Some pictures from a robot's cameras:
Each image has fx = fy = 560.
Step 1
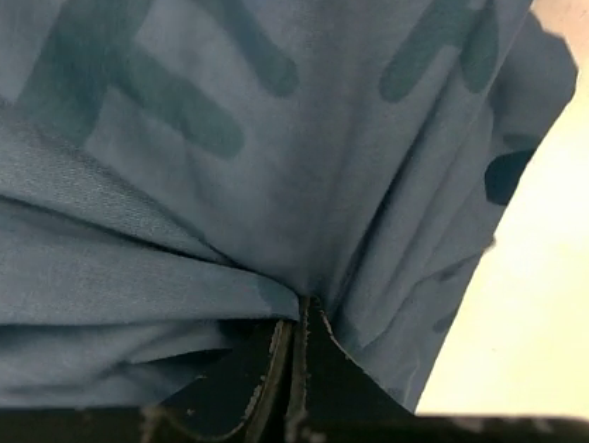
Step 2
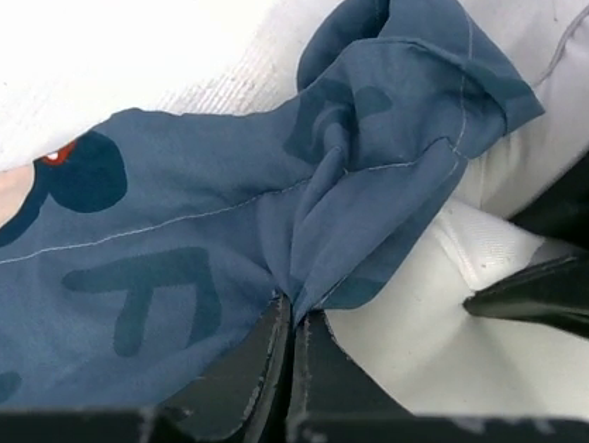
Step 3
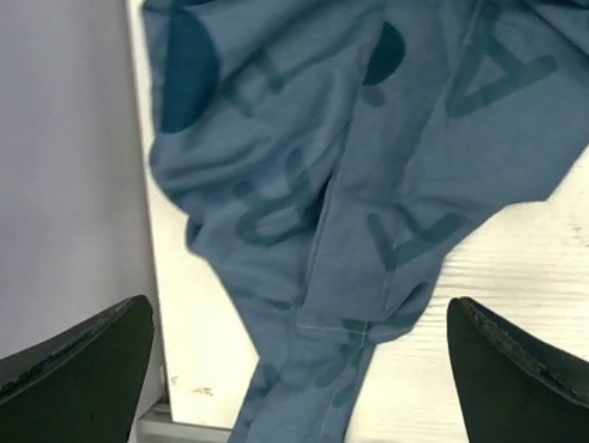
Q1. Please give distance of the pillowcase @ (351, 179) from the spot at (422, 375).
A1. Around 14.1 centimetres.

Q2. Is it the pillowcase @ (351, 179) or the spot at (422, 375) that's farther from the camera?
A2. The spot at (422, 375).

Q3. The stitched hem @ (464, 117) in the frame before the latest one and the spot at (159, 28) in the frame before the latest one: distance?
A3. Around 16.5 centimetres.

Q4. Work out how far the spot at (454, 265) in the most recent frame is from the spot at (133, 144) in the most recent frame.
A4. Around 25.0 centimetres.

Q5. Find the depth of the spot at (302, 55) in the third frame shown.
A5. Around 28.3 centimetres.

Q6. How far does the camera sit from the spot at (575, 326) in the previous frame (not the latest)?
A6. Around 19.4 centimetres.

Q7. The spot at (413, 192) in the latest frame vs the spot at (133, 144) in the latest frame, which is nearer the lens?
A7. The spot at (413, 192) in the latest frame.

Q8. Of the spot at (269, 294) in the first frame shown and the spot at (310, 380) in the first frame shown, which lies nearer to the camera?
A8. The spot at (310, 380) in the first frame shown.

